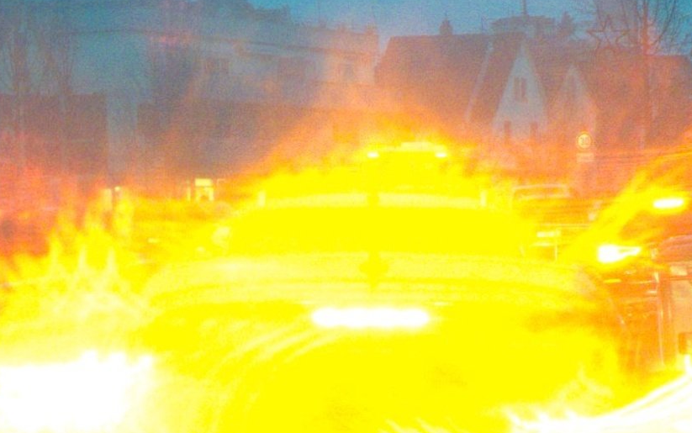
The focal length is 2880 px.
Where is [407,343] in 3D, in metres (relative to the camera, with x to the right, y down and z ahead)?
(0.14, 0.28, 6.43)

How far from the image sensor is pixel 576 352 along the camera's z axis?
630 centimetres

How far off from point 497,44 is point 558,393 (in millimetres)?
771

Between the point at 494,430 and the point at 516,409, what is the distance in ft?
0.32

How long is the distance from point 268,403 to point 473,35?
2.86ft

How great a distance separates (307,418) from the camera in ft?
19.6

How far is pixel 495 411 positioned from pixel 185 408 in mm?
659

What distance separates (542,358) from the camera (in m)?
6.14

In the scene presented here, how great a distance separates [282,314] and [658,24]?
31.0 metres

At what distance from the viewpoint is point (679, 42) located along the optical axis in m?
37.0

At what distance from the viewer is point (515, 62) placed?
5.94 m

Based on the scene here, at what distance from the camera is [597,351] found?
627 cm

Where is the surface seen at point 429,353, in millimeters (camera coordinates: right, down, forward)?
(185, 301, 6380)

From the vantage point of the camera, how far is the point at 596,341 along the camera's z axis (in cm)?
629

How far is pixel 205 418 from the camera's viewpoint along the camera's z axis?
6.06 meters

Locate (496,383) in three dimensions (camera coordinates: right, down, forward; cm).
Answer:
(32, 35, 605)

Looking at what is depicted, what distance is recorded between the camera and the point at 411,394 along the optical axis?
621 centimetres
